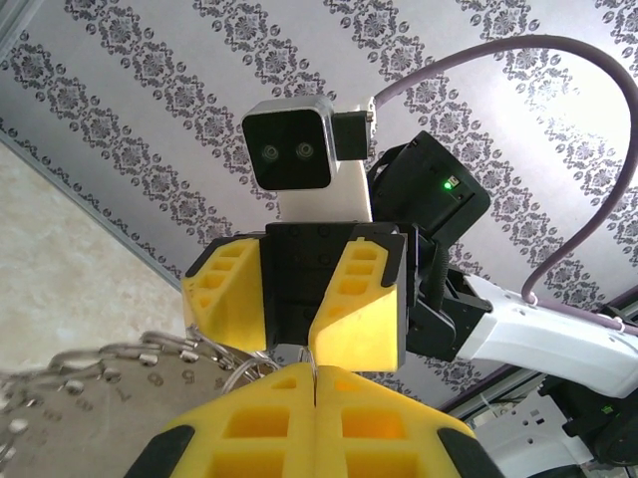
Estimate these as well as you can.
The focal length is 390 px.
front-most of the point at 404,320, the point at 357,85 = the point at 404,320
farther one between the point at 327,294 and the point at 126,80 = the point at 126,80
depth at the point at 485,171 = 0.623 m
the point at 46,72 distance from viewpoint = 0.572 m
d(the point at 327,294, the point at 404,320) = 0.037 m
